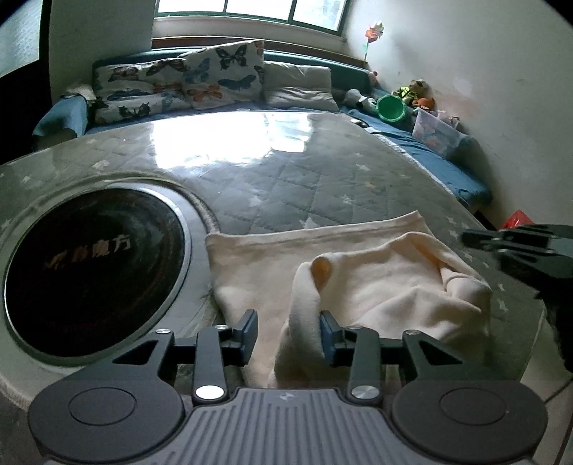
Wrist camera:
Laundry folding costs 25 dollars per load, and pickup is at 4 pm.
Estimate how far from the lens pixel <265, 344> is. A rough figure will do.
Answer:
Somewhere near 18 cm.
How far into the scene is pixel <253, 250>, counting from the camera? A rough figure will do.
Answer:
Its depth is about 24 cm.
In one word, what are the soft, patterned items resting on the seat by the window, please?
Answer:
Cushions
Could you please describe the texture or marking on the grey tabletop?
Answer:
The grey tabletop is covered in small light speckles.
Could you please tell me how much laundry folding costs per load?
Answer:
25 dollars per load
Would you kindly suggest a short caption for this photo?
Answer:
A gripper hovers over a crumpled cream cloth on a grey table in a bright room.
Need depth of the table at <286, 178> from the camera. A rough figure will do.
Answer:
It's roughly 36 cm from the lens.
